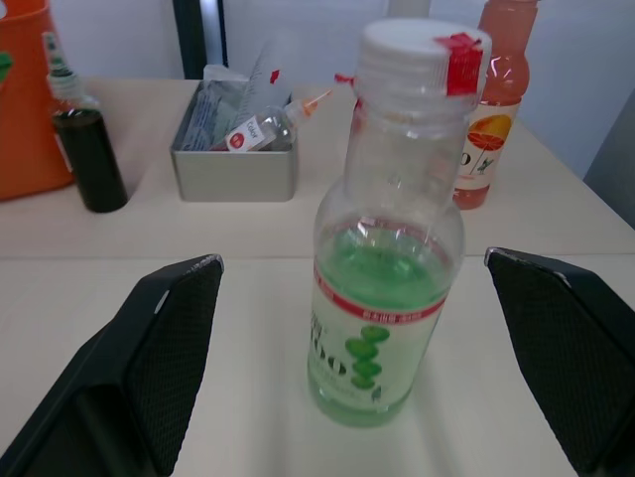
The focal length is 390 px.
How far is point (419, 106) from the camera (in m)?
0.107
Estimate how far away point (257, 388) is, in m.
0.230
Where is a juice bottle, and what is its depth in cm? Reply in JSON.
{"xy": [508, 19], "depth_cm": 29.3}
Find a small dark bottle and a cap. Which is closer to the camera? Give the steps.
Small dark bottle: pixel (77, 119), depth ~ 30.2 cm
Cap: pixel (422, 65), depth ~ 9.9 cm
Depths: 9.9 < 30.2
Closer to the camera: cap
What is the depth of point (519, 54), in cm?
30.7
